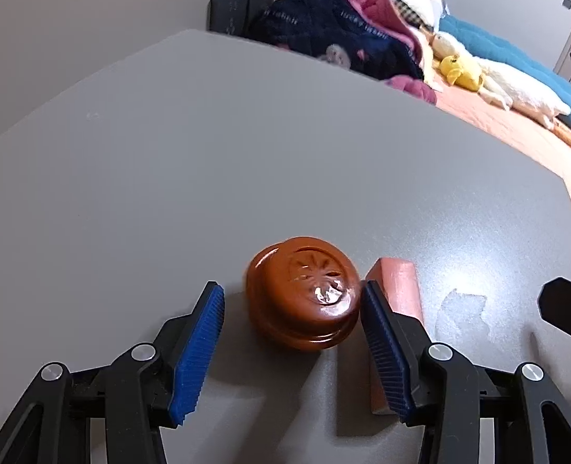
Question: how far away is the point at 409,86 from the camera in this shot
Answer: 37.5 centimeters

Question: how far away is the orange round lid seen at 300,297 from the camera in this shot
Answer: 10.4 centimeters

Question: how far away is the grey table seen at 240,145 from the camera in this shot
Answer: 20.5 centimeters

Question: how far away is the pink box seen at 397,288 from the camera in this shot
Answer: 13.1 centimeters

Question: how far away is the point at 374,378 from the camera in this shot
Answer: 11.8 centimeters

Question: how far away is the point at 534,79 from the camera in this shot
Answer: 113.8 centimeters

